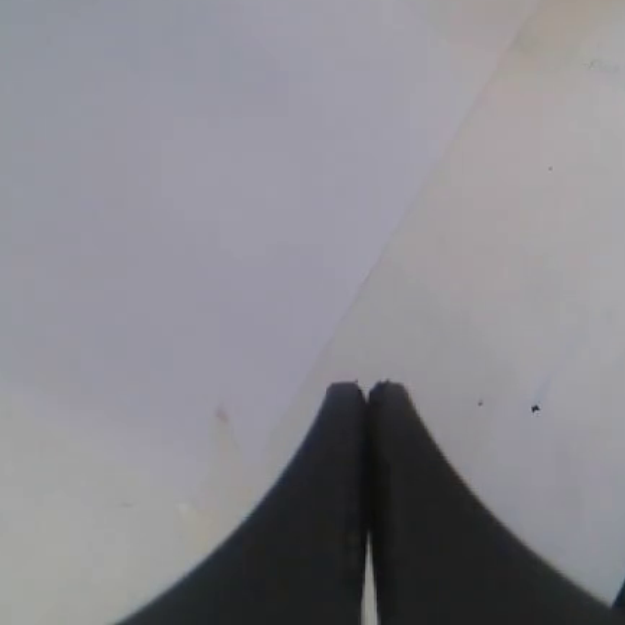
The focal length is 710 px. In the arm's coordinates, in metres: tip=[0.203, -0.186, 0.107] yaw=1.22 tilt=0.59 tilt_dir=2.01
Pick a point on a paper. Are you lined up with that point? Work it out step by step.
Paper: at (171, 140)
Spot straight below the gripper: (225, 372)
Error right in the picture ≈ -0.016 m
Error up in the picture ≈ 0.064 m
Picture right, in the arm's axes = (cos(yaw), sin(yaw)) = (cos(1.22), sin(1.22)) = (0.344, 0.939)
Picture up, in the arm's axes = (-sin(yaw), cos(yaw)) = (-0.939, 0.344)
Move = error right · picture right + error up · picture up = -0.016 · (0.344, 0.939) + 0.064 · (-0.939, 0.344) = (-0.066, 0.007) m
New position = tip + move = (0.203, -0.186) + (-0.066, 0.007) = (0.137, -0.179) m
Length of the move = √((-0.066)² + 0.007²) = 0.066 m
Lined up (within 0.02 m)? 0.066 ≥ 0.02, so no
